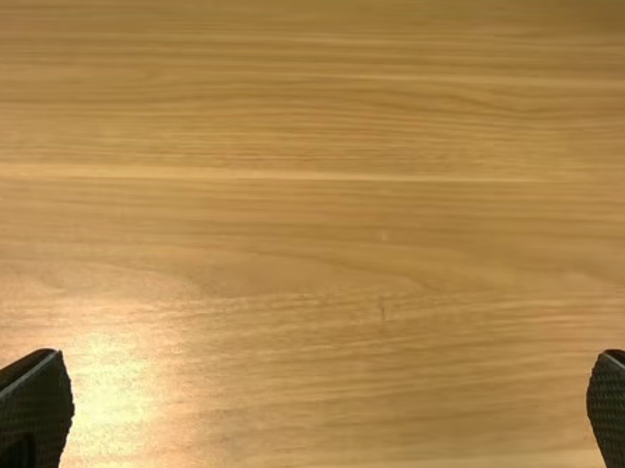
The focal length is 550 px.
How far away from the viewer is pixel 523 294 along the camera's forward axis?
267mm

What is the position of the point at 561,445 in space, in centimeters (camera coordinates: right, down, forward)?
(9.8, 8.3, 21.9)

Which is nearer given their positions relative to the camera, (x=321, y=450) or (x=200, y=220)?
(x=321, y=450)

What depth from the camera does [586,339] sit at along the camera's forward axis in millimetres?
253

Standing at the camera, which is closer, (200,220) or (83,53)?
(200,220)

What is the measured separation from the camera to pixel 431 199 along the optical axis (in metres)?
0.307

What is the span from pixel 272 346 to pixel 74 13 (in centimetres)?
32.3

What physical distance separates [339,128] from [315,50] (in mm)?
96

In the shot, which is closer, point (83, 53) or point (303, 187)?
point (303, 187)

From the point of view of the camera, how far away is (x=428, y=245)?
0.928 ft

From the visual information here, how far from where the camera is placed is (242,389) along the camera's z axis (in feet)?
0.731

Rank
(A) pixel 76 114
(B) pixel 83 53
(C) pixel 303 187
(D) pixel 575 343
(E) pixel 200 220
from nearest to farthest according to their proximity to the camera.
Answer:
(D) pixel 575 343, (E) pixel 200 220, (C) pixel 303 187, (A) pixel 76 114, (B) pixel 83 53

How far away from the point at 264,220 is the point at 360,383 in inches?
3.90

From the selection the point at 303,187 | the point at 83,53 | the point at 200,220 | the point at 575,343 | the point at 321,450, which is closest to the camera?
the point at 321,450

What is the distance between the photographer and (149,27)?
0.404m

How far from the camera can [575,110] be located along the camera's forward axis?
15.06 inches

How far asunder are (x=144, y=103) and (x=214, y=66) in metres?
0.063

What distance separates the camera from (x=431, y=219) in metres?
0.297

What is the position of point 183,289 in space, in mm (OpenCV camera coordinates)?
(-59, 25, 252)

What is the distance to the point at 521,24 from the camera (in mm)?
467

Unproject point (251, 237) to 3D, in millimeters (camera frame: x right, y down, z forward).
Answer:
(-30, 1, 276)

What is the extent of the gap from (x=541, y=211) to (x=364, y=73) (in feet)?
0.526
